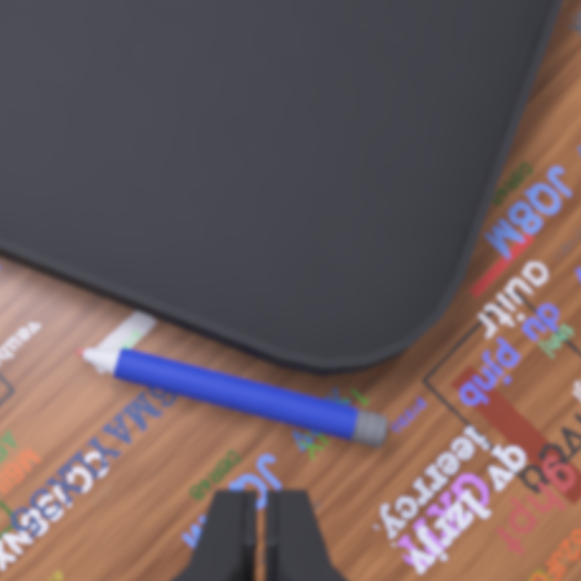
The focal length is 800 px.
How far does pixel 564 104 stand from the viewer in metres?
0.32

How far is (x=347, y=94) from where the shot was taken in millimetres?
311

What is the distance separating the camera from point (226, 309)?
287mm

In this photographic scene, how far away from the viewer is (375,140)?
307 mm

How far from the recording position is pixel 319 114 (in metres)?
0.31

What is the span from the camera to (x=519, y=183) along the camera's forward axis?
1.013 ft

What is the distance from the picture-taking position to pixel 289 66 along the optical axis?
31.2cm

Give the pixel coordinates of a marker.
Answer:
(241, 395)

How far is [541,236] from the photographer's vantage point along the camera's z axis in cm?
30.4
